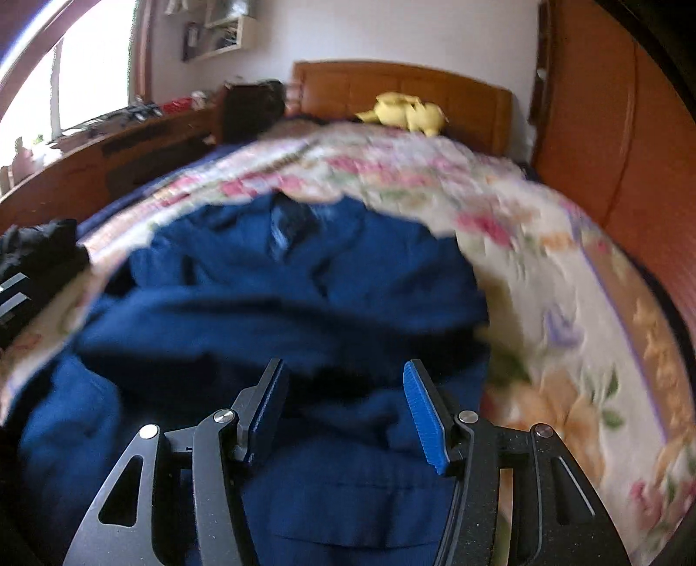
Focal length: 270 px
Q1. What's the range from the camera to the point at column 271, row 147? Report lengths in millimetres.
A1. 1008mm

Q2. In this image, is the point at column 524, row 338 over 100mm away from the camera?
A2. yes

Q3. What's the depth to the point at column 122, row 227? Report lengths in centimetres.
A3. 46.0cm

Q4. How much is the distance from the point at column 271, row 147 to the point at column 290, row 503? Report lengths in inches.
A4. 47.4in

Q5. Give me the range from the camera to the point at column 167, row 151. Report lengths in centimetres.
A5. 116.5cm

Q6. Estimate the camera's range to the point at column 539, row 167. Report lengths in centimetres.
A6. 104.9cm

